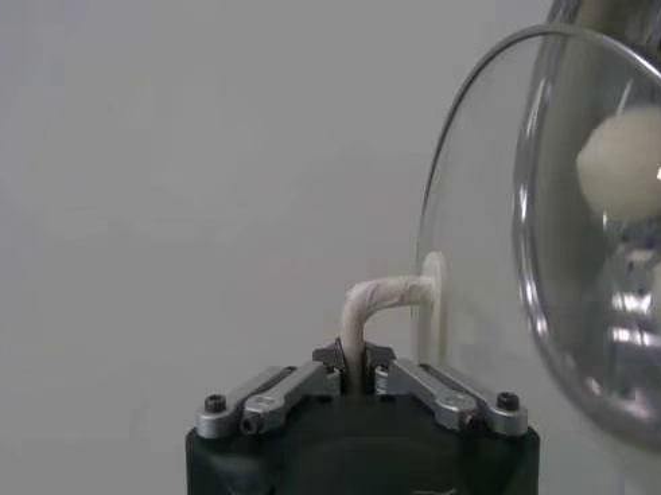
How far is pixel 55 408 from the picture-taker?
540mm

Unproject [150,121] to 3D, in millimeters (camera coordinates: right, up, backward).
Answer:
(-216, 151, -527)

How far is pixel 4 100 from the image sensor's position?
0.527 meters

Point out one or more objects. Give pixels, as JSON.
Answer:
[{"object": "lid", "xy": [485, 202]}]

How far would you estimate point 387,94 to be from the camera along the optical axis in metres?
0.531

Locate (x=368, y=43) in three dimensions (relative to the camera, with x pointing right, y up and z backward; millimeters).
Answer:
(45, 243, -528)

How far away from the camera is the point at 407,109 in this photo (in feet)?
1.744

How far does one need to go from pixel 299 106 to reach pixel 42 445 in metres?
0.525

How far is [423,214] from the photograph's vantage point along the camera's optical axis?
0.536m

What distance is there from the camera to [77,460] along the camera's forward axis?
54.1 cm

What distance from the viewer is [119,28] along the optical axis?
52.3 cm

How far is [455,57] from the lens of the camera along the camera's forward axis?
1.740 ft

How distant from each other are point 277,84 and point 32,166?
0.314 meters

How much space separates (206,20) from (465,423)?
0.533m

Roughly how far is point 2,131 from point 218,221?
0.940 feet
